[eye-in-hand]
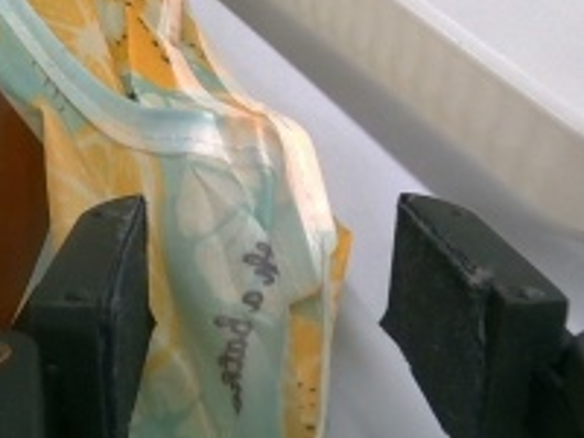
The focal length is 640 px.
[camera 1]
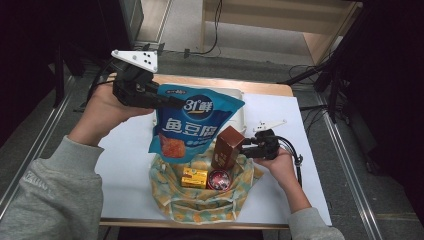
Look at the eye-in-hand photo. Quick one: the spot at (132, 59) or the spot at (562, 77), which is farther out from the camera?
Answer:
the spot at (562, 77)
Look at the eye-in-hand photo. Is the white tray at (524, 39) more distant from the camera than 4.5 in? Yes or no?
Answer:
yes
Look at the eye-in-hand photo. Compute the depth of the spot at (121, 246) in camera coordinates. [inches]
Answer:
3.2 in
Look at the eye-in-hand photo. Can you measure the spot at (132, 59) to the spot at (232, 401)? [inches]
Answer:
2.5 in
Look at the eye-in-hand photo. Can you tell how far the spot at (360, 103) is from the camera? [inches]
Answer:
7.1 in
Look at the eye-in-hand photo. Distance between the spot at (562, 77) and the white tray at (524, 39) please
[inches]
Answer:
0.6 in
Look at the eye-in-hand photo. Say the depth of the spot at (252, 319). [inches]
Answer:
3.7 in
